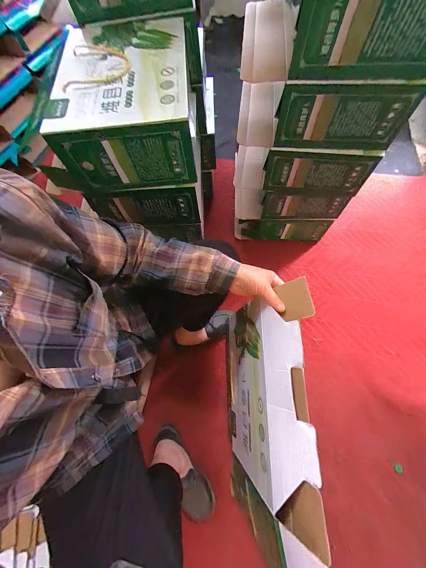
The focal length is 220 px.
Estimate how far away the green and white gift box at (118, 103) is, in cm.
50.6
